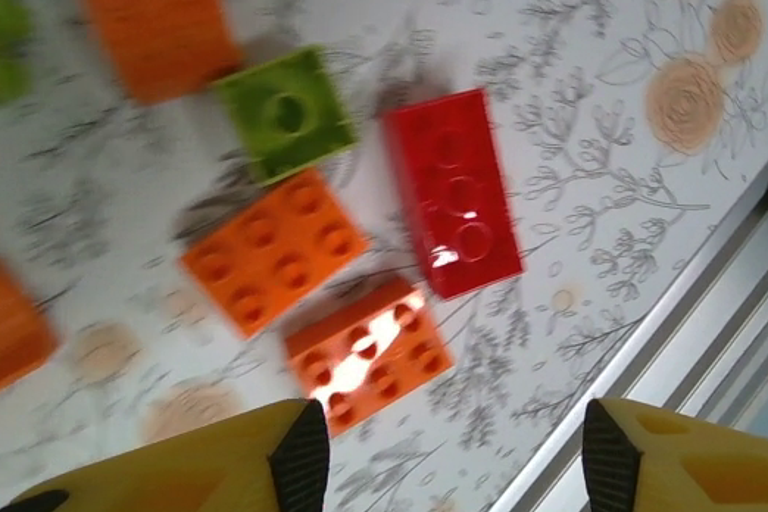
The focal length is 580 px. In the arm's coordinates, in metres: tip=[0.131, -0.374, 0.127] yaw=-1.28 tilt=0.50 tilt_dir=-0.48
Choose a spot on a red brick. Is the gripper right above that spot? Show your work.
Red brick: at (453, 192)
Going straight down, the gripper lands at: (338, 286)
Error right in the picture: about 0.035 m
Error up in the picture: about 0.032 m
Picture right, in the arm's axes = (cos(yaw), sin(yaw)) = (cos(-1.28), sin(-1.28)) = (0.287, -0.958)
Picture up, in the arm's axes = (-sin(yaw), cos(yaw)) = (0.958, 0.287)
Move = error right * picture right + error up * picture up = 0.035 * (0.287, -0.958) + 0.032 * (0.958, 0.287) = (0.041, -0.024) m
New position = tip + move = (0.131, -0.374) + (0.041, -0.024) = (0.172, -0.398) m
Distance to move = sqrt(0.041^2 + (-0.024)^2) = 0.048 m
Lined up (within 0.02 m)? 0.048 >= 0.02, so no
